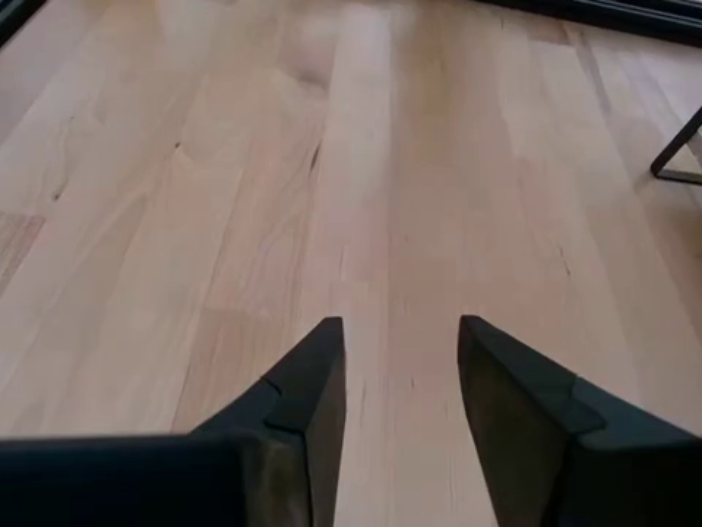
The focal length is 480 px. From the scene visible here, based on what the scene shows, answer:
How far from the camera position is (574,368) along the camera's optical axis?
0.253 meters

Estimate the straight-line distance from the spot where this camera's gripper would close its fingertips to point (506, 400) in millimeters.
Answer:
34

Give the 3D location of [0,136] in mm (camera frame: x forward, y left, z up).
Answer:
(285, 212, 76)

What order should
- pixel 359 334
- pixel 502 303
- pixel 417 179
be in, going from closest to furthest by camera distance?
pixel 359 334 < pixel 502 303 < pixel 417 179

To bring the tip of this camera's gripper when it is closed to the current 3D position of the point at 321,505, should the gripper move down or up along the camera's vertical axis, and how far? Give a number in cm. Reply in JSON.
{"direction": "down", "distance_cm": 1.9}

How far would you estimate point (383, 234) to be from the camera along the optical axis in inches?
11.33

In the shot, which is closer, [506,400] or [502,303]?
[506,400]

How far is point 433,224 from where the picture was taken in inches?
11.80

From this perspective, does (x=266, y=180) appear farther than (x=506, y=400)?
Yes

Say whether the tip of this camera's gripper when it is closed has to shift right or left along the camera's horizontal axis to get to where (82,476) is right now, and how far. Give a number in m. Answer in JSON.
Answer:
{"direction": "left", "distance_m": 0.031}

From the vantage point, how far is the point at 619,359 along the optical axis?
26.1cm

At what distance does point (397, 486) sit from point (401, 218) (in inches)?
6.15

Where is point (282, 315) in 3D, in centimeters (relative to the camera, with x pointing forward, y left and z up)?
(24.3, 3.5, -2.6)

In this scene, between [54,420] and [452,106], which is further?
[452,106]

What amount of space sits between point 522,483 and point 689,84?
1.813ft

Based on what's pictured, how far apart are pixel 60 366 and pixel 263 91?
23.4 cm

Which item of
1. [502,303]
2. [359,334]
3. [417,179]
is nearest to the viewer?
[359,334]

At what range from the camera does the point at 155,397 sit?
0.682 feet

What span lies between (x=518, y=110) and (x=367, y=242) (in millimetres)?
205

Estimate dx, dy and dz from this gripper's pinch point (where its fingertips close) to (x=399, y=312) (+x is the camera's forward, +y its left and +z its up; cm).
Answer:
(14.7, -1.6, -0.7)

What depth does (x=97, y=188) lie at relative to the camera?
0.273 meters

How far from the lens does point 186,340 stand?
0.226m

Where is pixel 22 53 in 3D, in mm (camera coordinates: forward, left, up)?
(336, 234, 150)

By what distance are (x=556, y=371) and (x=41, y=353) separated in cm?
21.8

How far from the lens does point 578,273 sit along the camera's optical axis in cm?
29.5

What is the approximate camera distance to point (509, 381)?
0.077 metres

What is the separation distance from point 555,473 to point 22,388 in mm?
217
